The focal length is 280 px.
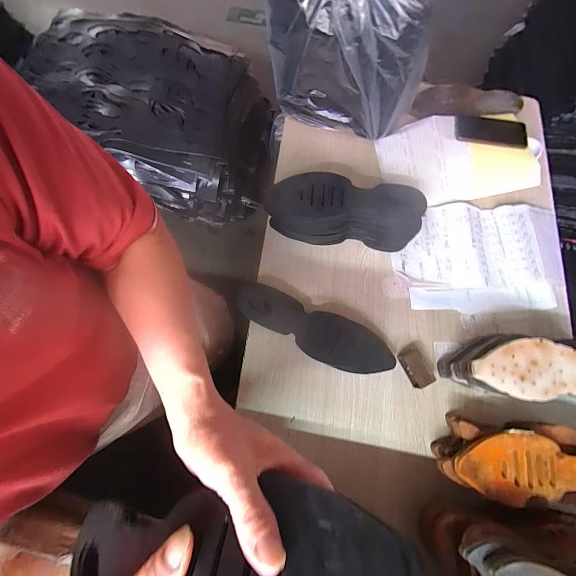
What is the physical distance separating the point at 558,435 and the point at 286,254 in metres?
0.59

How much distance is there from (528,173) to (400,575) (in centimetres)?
85.3

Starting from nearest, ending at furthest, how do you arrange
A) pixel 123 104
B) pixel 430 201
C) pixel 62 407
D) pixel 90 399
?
pixel 62 407 → pixel 90 399 → pixel 430 201 → pixel 123 104

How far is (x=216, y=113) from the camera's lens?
106.5 cm

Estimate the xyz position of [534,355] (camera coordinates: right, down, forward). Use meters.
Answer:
(0.407, 0.112, 0.462)

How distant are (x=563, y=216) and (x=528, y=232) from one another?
0.94 meters

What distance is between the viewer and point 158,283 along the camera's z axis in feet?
0.91

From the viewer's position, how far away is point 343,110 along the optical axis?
66.7 cm

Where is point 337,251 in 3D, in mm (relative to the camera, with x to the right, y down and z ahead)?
(111, -83, 627)

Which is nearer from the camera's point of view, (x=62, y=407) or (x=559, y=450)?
(x=62, y=407)

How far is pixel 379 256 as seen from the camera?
630 millimetres

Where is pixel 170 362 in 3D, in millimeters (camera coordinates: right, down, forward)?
(-105, 67, 249)

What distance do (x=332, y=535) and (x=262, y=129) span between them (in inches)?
56.82

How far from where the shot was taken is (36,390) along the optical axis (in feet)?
0.68

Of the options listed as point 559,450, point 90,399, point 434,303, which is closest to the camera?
point 90,399

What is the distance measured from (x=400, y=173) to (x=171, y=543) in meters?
0.76

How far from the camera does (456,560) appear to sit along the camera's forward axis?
402 mm

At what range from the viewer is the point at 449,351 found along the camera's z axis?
1.888 feet

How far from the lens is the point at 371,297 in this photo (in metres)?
0.61

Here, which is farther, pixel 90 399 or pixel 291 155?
pixel 291 155

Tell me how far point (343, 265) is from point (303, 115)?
406mm

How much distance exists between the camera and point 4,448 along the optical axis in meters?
0.20

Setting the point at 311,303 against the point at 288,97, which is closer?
the point at 311,303
